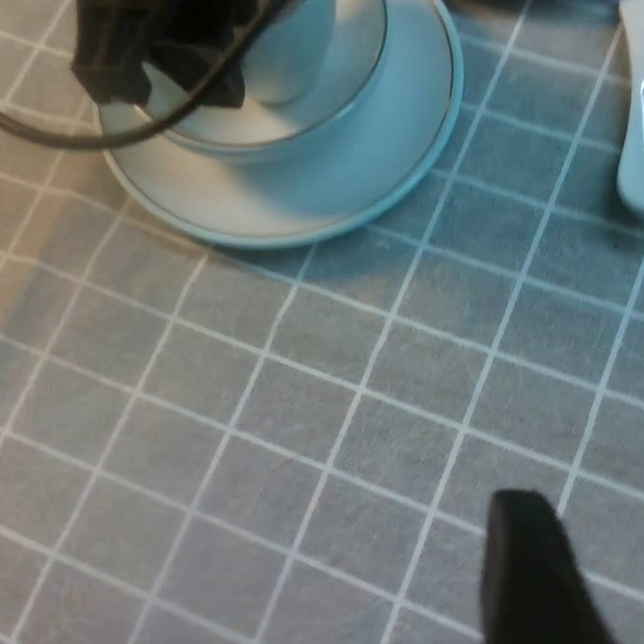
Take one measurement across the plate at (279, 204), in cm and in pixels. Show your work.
Actual span ≈ 15.9 cm
Edge pixels: (170, 223), (462, 64)
Apparent span = √((462 − 170)² + (223 − 64)²) = 332 px
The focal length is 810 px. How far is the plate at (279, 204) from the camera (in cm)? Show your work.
Depth = focal length × actual span / apparent span = 810 × 15.9 / 332 = 38.8 cm
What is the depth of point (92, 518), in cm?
35.8
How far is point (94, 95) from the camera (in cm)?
28.5
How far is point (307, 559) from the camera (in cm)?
34.3
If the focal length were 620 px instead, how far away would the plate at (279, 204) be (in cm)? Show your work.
Depth = focal length × actual span / apparent span = 620 × 15.9 / 332 = 29.7 cm
